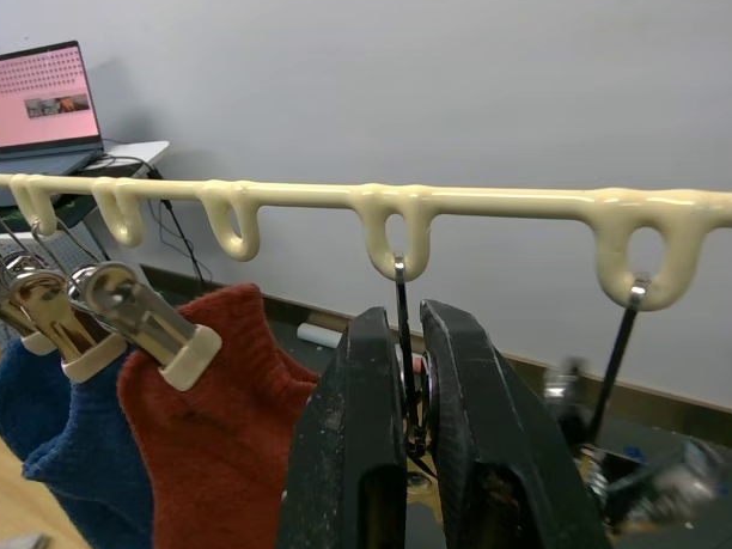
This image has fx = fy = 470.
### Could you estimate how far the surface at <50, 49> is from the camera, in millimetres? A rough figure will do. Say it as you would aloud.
nine hundred thirty-seven millimetres

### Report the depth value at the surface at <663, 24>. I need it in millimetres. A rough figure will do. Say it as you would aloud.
five hundred eighty-five millimetres

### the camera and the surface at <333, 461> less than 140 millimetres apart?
yes

